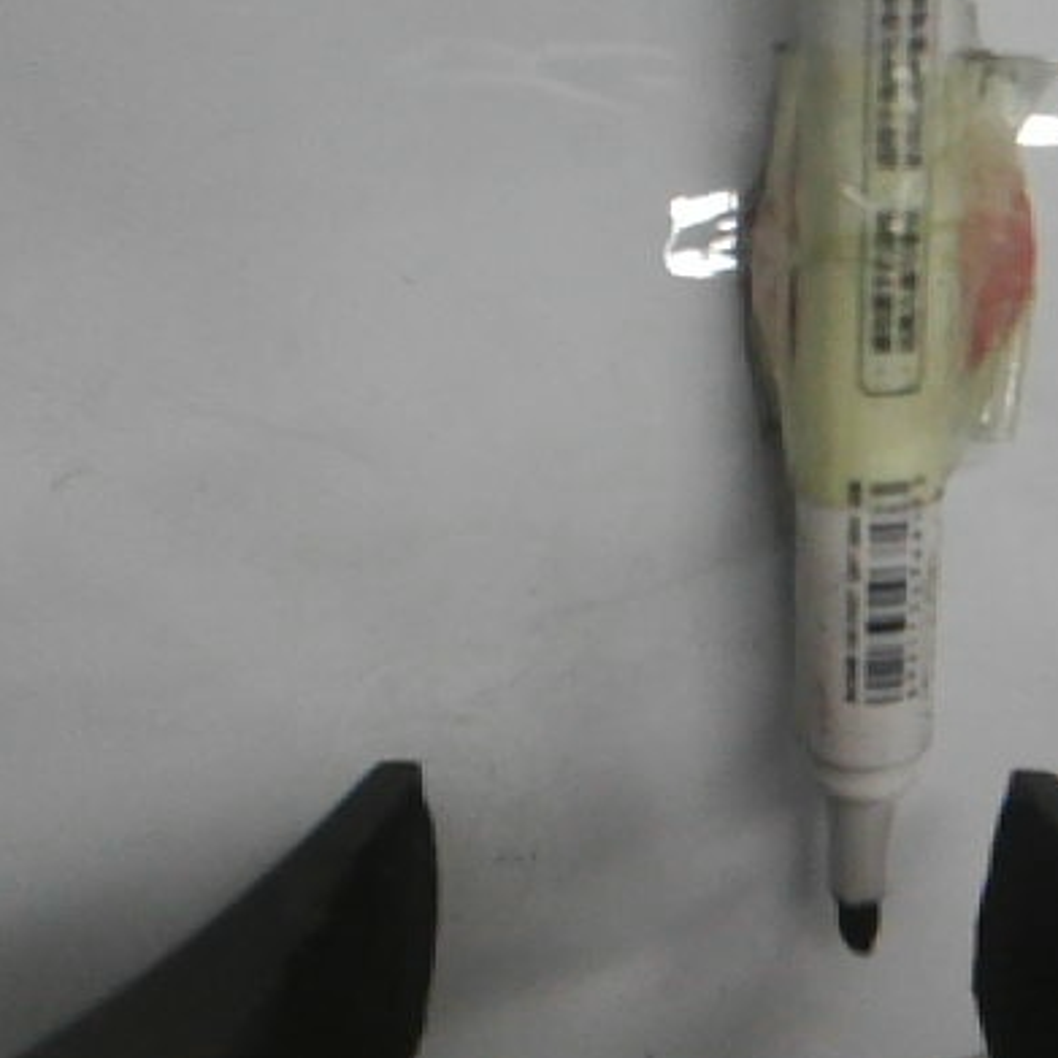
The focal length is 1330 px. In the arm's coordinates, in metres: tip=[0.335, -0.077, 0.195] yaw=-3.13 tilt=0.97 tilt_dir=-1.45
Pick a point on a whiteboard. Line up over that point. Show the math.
Whiteboard: pixel (253, 428)
Spot straight below the gripper: (767, 1037)
Gap right in the picture ≈ -0.050 m
Gap up in the picture ≈ 0.047 m
Picture right, in the arm's axes = (cos(yaw), sin(yaw)) = (cos(-3.13), sin(-3.13)) = (-1.000, -0.012)
Picture up, in the arm's axes = (-sin(yaw), cos(yaw)) = (0.012, -1.000)
Move = gap right × picture right + gap up × picture up = -0.050 × (-1.000, -0.012) + 0.047 × (0.012, -1.000) = (0.051, -0.046) m
Target = tip + move = (0.335, -0.077) + (0.051, -0.046) = (0.386, -0.123) m
Distance to move = √(0.051² + (-0.046)²) = 0.069 m
Lined up to begin with (within 0.02 m)? 0.069 ≥ 0.02, so no
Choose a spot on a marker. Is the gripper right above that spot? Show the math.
Marker: pixel (886, 404)
Spot straight below the gripper: (767, 1037)
Gap right in the picture ≈ 0.017 m
Gap up in the picture ≈ 0.038 m
Picture right, in the arm's axes = (cos(yaw), sin(yaw)) = (cos(-3.13), sin(-3.13)) = (-1.000, -0.012)
Picture up, in the arm's axes = (-sin(yaw), cos(yaw)) = (0.012, -1.000)
Move = gap right × picture right + gap up × picture up = 0.017 × (-1.000, -0.012) + 0.038 × (0.012, -1.000) = (-0.017, -0.038) m
Target = tip + move = (0.335, -0.077) + (-0.017, -0.038) = (0.318, -0.115) m
Distance to move = √((-0.017)² + (-0.038)²) = 0.042 m
Lined up (within 0.02 m)? 0.042 ≥ 0.02, so no
